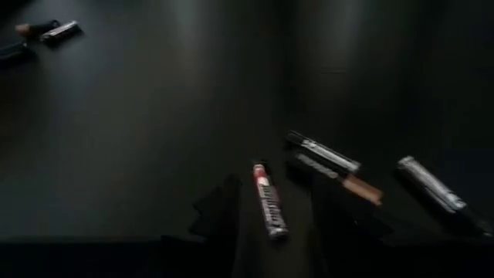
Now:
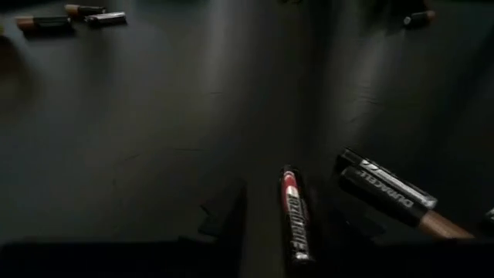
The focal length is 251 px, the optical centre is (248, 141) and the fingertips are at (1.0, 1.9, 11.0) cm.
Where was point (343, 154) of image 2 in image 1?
[287, 138]
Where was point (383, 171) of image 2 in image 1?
[320, 147]
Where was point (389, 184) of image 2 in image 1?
[322, 159]
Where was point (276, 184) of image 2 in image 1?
[250, 176]
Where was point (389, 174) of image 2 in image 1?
[324, 149]
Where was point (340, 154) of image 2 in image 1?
[286, 137]
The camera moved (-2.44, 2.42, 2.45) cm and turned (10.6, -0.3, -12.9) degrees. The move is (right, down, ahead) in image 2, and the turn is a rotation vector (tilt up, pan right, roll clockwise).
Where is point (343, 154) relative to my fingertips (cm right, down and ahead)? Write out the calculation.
Match in image 1: (287, 138)
Lens distortion: small
Corrected for the turn = (287, 138) rotated by (-10.6, 0.3, 12.9) degrees = (283, 194)
Disparity in x = 283 - 343 = -60 px
Pixels from centre = 283 - 248 = 35 px
Depth = (focal length × move right - pixels from centre × move ahead) / disparity = (251 × (-2.44) - 35 × 2.45) / (-60) = (-612.44 - 85.75) / (-60) = -698.19 / (-60) = 11.6 cm
Right of the camera = (x - centre x) × depth / focal length = (343 - 248) × 11.6 / 251 = 4.4 cm
Down from the camera = (y - centre y) × depth / focal length = (154 - 141) × 11.6 / 251 = 0.6 cm
Offset = (right, down, depth) - fingertips = (4.4, 0.6, 11.6) - (1.0, 1.9, 11.0) = (3.4, -1.3, 0.6) cm
Between the fingers? maybe
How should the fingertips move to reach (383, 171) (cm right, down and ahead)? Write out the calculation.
Match in image 1: (320, 147)
Lens distortion: small
Corrected for the turn = (320, 147) rotated by (-10.6, 0.3, 12.9) degrees = (315, 211)
Disparity in x = 315 - 383 = -68 px
Pixels from centre = 315 - 248 = 67 px
Depth = (focal length × move right - pixels from centre × move ahead) / disparity = (251 × (-2.44) - 67 × 2.45) / (-68) = (-612.44 - 164.15) / (-68) = -776.59 / (-68) = 11.4 cm
Right of the camera = (x - centre x) × depth / focal length = (383 - 248) × 11.4 / 251 = 6.1 cm
Down from the camera = (y - centre y) × depth / focal length = (171 - 141) × 11.4 / 251 = 1.4 cm
Offset = (right, down, depth) - fingertips = (6.1, 1.4, 11.4) - (1.0, 1.9, 11.0) = (5.1, -0.5, 0.4) cm
Between the fingers? no
